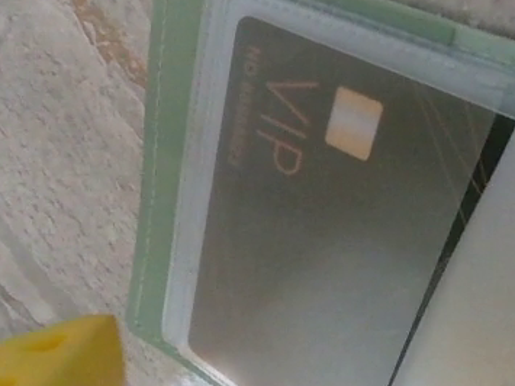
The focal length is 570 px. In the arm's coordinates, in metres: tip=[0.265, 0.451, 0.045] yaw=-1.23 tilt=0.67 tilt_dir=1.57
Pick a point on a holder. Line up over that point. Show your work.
Holder: pixel (157, 138)
Going straight down, the gripper lands at: (361, 282)
Offset right in the image ≈ -0.056 m
Offset up in the image ≈ 0.022 m
Image right, in the arm's axes = (cos(yaw), sin(yaw)) = (cos(-1.23), sin(-1.23)) = (0.334, -0.942)
Image up, in the arm's axes = (-sin(yaw), cos(yaw)) = (0.942, 0.334)
Move = offset right * image right + offset up * image up = -0.056 * (0.334, -0.942) + 0.022 * (0.942, 0.334) = (0.002, 0.060) m
Goal = tip + move = (0.265, 0.451) + (0.002, 0.060) = (0.267, 0.511) m
Distance to move = sqrt(0.002^2 + 0.060^2) = 0.060 m
Lined up before the move (within 0.02 m)? 0.060 >= 0.02, so no
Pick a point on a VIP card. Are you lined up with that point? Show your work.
VIP card: pixel (314, 254)
Going straight down, the gripper lands at: (361, 282)
Offset right in the image ≈ -0.011 m
Offset up in the image ≈ 0.004 m
Image right, in the arm's axes = (cos(yaw), sin(yaw)) = (cos(-1.23), sin(-1.23)) = (0.334, -0.942)
Image up, in the arm's axes = (-sin(yaw), cos(yaw)) = (0.942, 0.334)
Move = offset right * image right + offset up * image up = -0.011 * (0.334, -0.942) + 0.004 * (0.942, 0.334) = (0.000, 0.012) m
Goal = tip + move = (0.265, 0.451) + (0.000, 0.012) = (0.265, 0.463) m
Distance to move = sqrt(0.000^2 + 0.012^2) = 0.012 m
Lined up (within 0.02 m)? 0.012 < 0.02, so yes
